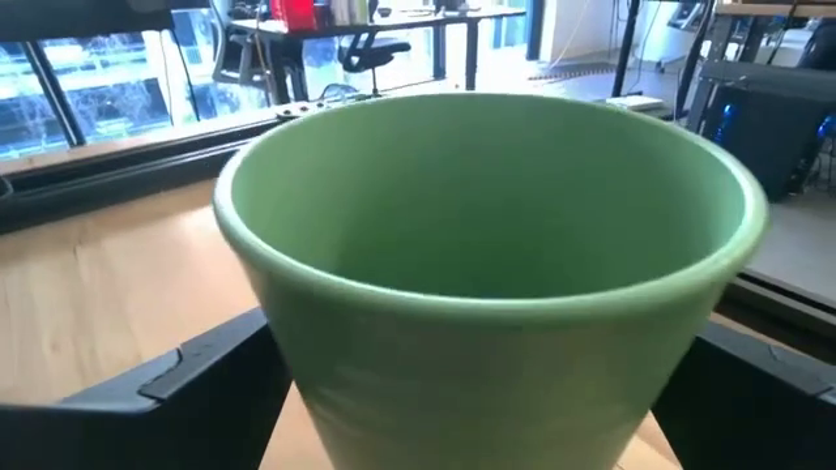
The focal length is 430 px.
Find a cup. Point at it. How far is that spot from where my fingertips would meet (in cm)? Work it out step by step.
Where the fingertips would meet: pixel (467, 307), depth ~ 10.9 cm
Cup: pixel (490, 248), depth ~ 12.7 cm
Ahead = object depth - fingertip depth = 12.7 - 10.9 = 1.8 cm
Right of the fingertips ~ 0.9 cm
Down from the fingertips ~ -1.5 cm
Straight-line distance = sqrt(ahead**2 + right**2 + down**2) = sqrt(1.8**2 + 0.9**2 + (-1.5)**2) = 2.5 cm
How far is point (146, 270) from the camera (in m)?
0.26
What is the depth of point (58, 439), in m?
0.04
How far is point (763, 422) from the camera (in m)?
0.07
